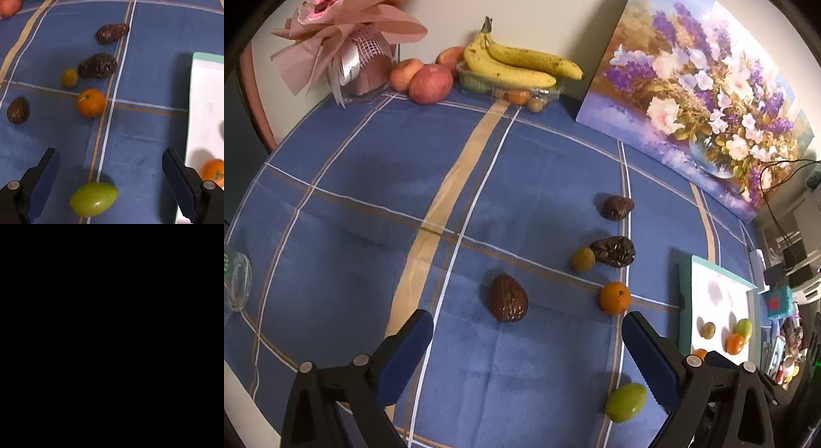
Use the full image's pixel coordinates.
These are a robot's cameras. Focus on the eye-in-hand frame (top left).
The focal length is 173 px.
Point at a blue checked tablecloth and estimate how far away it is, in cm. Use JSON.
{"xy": [152, 31], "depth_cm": 26.4}
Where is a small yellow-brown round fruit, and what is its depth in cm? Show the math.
Pixel: (69, 78)
Edge pixels: (69, 68), (69, 88)
Apparent size = 88 − 68 = 20 px
Physical size ≈ 2.8 cm
Depth = focal length × physical size / apparent size = 173 × 2.8 / 20 = 24.2 cm
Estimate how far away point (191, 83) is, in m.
0.187
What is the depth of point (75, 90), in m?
0.248
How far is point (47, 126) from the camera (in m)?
0.233
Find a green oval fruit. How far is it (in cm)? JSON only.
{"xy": [93, 198], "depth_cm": 15.6}
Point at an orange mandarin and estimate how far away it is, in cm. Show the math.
Pixel: (91, 102)
Edge pixels: (86, 116), (95, 88)
Apparent size = √((95 − 86)² + (116 − 88)²) = 29 px
Physical size ≈ 3.7 cm
Depth = focal length × physical size / apparent size = 173 × 3.7 / 29 = 22.1 cm
